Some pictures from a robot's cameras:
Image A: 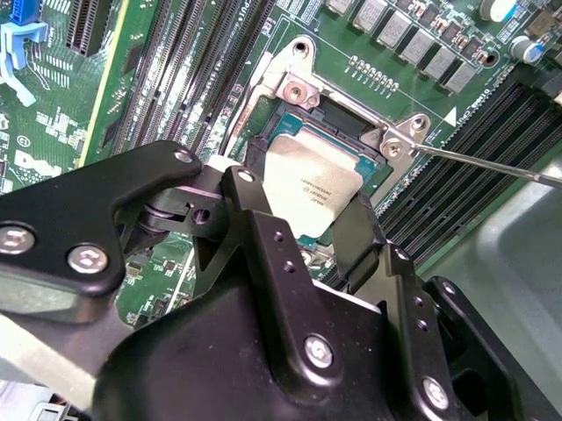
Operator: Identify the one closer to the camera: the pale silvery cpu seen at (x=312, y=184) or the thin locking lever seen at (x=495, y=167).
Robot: the thin locking lever
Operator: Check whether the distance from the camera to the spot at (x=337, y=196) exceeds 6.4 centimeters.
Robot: yep
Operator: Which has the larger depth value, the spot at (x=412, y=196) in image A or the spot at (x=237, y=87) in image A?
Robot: the spot at (x=412, y=196) in image A
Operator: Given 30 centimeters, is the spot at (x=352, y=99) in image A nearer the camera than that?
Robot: yep
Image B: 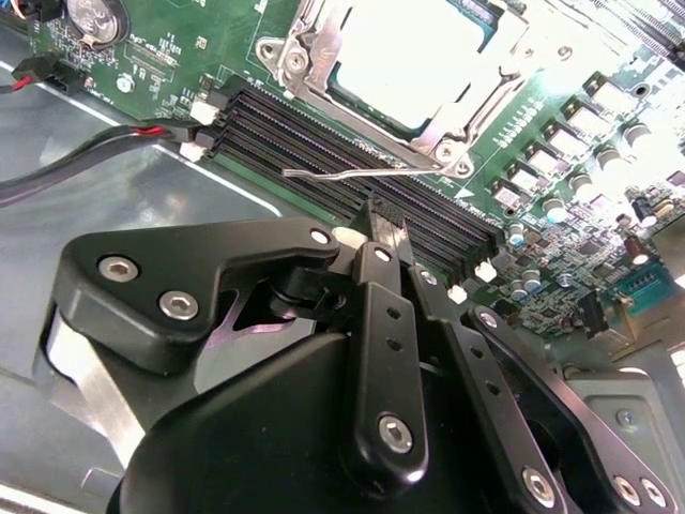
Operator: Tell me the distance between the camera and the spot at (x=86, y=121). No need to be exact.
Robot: 19 centimeters
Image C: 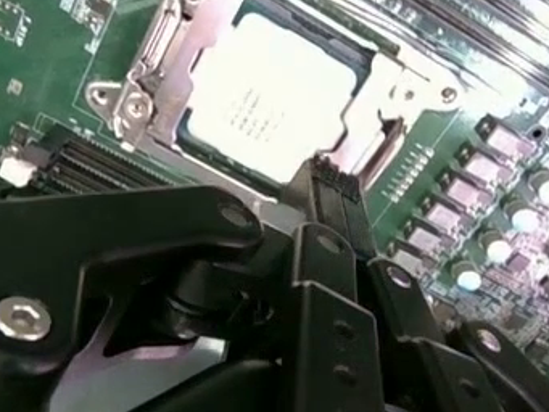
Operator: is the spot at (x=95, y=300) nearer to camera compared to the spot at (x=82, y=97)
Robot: yep
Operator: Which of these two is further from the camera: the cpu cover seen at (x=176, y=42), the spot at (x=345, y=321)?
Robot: the cpu cover seen at (x=176, y=42)
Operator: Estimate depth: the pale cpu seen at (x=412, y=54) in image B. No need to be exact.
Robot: 15 centimeters
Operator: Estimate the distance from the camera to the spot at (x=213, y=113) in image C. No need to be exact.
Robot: 20 centimeters
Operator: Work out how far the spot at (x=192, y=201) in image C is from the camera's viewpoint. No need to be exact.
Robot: 11 centimeters
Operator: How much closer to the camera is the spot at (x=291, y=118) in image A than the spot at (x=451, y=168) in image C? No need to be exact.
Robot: 8 centimeters
